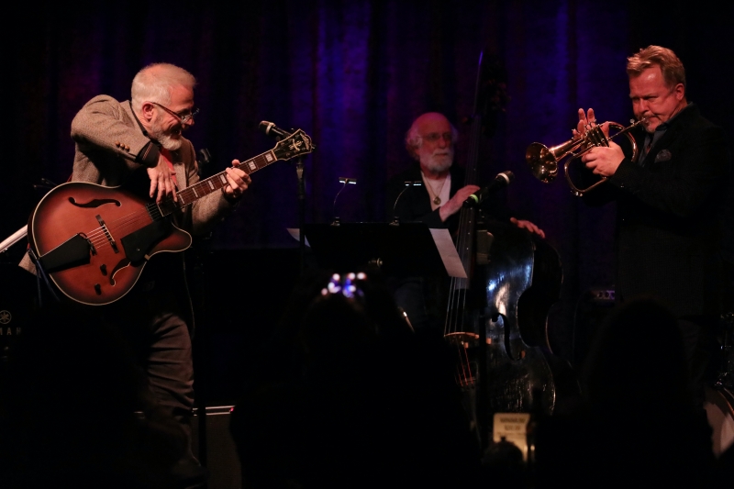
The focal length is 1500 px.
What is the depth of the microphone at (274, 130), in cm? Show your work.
Opposite edges: (259, 122), (285, 137)
True size across the view ≈ 15.6 cm
Apparent size = √((285 − 259)² + (137 − 122)²) = 30 px
Depth = focal length × true size / apparent size = 1500 × 15.6 / 30 = 780.0 cm
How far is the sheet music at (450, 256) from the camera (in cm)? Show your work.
Opposite edges: (438, 228), (459, 278)
True size across the view ≈ 26.8 cm
Apparent size = √((459 − 438)² + (278 − 228)²) = 54 px
Depth = focal length × true size / apparent size = 1500 × 26.8 / 54 = 744.4 cm
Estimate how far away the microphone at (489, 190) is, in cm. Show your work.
Opposite edges: (468, 206), (512, 172)
True size across the view ≈ 27.1 cm
Apparent size = √((512 − 468)² + (206 − 172)²) = 56 px
Depth = focal length × true size / apparent size = 1500 × 27.1 / 56 = 725.9 cm
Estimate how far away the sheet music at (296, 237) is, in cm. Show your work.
Opposite edges: (292, 228), (308, 246)
True size across the view ≈ 13.8 cm
Apparent size = √((308 − 292)² + (246 − 228)²) = 24 px
Depth = focal length × true size / apparent size = 1500 × 13.8 / 24 = 862.5 cm
